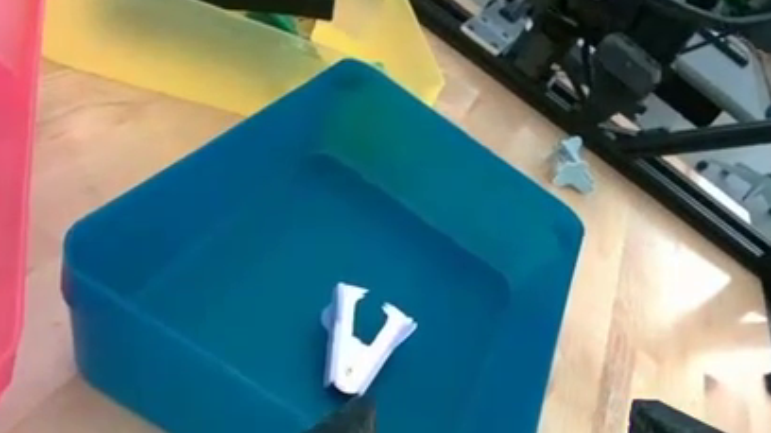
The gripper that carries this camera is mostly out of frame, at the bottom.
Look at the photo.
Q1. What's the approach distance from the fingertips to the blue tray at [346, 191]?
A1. 30.8 cm

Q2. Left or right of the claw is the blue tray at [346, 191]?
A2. left

